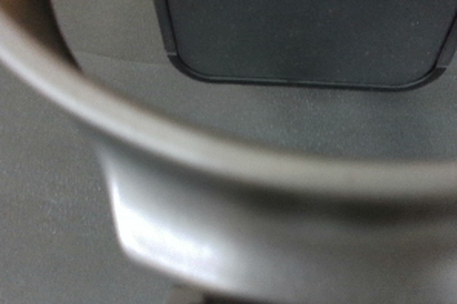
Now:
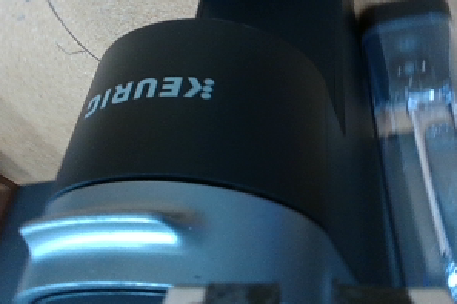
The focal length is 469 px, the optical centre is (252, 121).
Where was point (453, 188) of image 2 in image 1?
out of view
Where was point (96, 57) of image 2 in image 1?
out of view
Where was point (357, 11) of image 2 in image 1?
out of view
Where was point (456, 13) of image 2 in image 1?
out of view
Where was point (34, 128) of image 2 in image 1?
out of view
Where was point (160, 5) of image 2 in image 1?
out of view
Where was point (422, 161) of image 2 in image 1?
out of view
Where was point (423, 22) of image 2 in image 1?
out of view
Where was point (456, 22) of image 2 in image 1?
out of view
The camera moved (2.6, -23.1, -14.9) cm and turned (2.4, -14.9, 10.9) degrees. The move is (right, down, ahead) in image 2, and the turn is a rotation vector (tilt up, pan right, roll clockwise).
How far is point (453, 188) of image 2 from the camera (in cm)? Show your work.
Same point in image 1: out of view, so can't triangulate
Depth by eye ≈ 25.1 cm
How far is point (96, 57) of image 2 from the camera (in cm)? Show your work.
Same point in image 1: out of view, so can't triangulate
Depth by eye ≈ 51.8 cm
